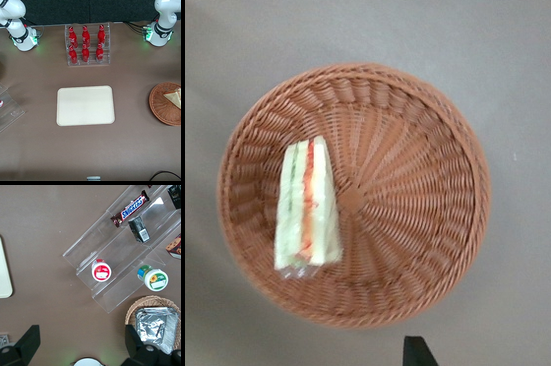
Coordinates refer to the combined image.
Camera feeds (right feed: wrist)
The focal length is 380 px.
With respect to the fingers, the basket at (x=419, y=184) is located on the right.
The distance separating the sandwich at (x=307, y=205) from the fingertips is 22.4 cm.
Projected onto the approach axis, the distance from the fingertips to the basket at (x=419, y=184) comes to 28.3 cm.
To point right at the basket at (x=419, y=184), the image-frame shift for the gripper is up.
